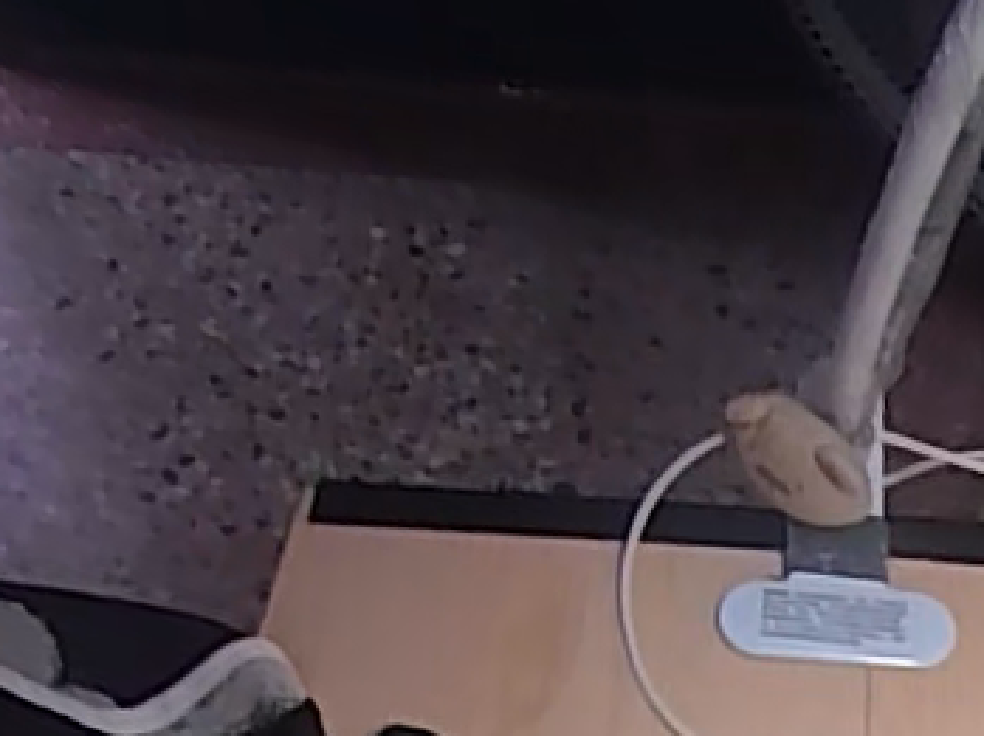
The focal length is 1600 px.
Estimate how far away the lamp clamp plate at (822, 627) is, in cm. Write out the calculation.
Opposite edges: (717, 611), (955, 628)
Real span ≈ 7.5 cm
Span in pixels = √((955 - 717)² + (628 - 611)²) = 239 px
Distance = focal length · real span / span in pixels = 1600 · 7.5 / 239 = 50.2 cm
